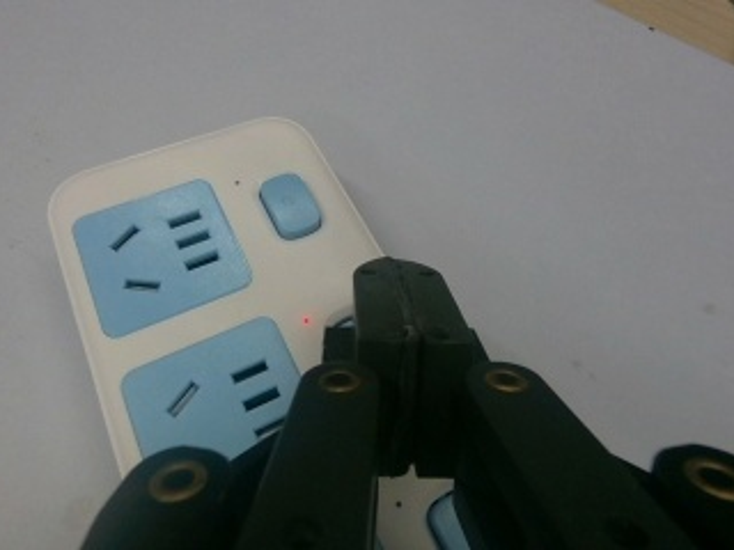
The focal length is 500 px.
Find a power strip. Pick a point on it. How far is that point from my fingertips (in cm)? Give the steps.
Where the fingertips would meet: at (387, 303), depth ≈ 11.2 cm
Power strip: at (161, 260), depth ≈ 11.6 cm
Ahead = object depth - fingertip depth = 11.6 - 11.2 = 0.4 cm
Right of the fingertips ≈ -5.2 cm
Down from the fingertips ≈ -1.0 cm
Distance = sqrt(ahead^2 + right^2 + down^2) = sqrt(0.4^2 + (-5.2)^2 + (-1.0)^2) = 5.3 cm
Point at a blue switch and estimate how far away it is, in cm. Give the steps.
Location: (287, 207)
Opposite edges: (269, 216), (312, 195)
Apparent size = sqrt((312 - 269)^2 + (216 - 195)^2) = 48 px
Physical size ≈ 1.2 cm
Depth = focal length * physical size / apparent size = 500 * 1.2 / 48 = 12.5 cm
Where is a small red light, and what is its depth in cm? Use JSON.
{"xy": [306, 319], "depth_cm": 11.2}
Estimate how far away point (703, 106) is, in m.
0.198
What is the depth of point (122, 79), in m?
0.182
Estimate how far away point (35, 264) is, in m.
0.144
